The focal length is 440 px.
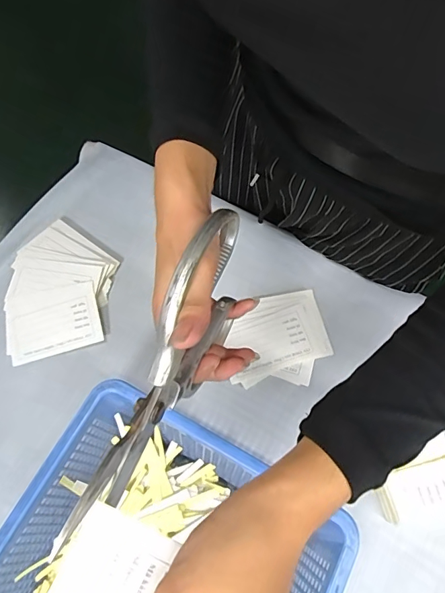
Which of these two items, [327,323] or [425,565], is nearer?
[425,565]

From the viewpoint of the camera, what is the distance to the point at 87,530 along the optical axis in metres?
0.217

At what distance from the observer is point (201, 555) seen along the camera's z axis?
193mm

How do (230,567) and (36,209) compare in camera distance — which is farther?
(36,209)

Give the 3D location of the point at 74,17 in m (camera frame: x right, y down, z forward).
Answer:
(-0.580, -1.099, 1.692)

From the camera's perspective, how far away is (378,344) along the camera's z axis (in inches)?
19.03

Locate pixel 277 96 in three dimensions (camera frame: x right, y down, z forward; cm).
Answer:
(4.2, -15.0, 32.3)

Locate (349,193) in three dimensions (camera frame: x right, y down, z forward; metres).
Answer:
(0.107, -0.086, 0.362)

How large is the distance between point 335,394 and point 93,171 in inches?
17.73

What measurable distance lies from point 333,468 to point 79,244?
0.419 m

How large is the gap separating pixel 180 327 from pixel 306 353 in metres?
0.286

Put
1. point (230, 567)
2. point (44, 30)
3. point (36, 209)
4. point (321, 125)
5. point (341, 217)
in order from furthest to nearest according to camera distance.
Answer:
point (44, 30), point (36, 209), point (341, 217), point (321, 125), point (230, 567)

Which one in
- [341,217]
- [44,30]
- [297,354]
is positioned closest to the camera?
[341,217]

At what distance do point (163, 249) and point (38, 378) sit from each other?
29.2 centimetres

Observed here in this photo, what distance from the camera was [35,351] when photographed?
0.489 m

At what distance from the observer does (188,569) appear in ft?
0.624

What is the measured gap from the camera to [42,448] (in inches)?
18.31

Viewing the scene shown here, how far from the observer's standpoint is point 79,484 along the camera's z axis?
392 millimetres

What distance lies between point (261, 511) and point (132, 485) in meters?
0.244

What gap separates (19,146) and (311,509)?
1.671 m

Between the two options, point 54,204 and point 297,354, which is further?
point 54,204

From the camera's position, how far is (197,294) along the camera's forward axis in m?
0.237

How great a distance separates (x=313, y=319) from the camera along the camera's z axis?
0.492 m
